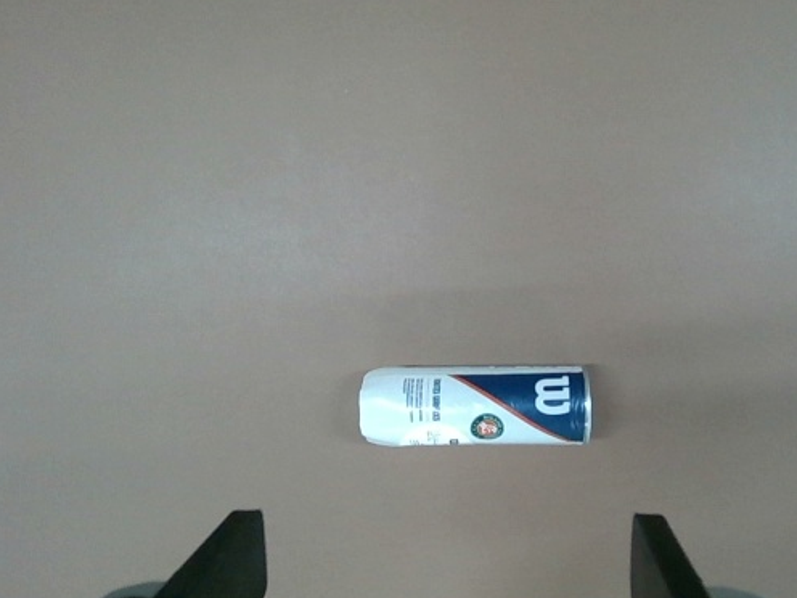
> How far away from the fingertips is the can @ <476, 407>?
0.396 m.
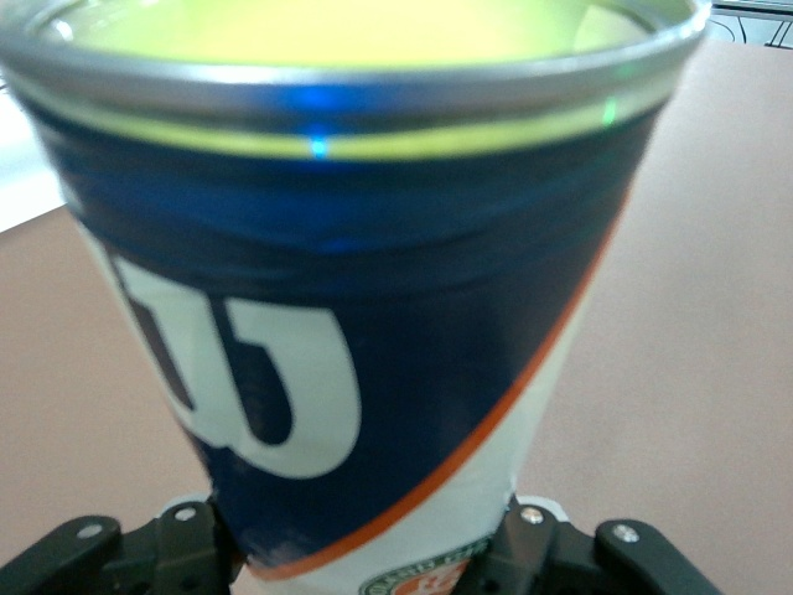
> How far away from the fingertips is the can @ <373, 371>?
0.114 m.
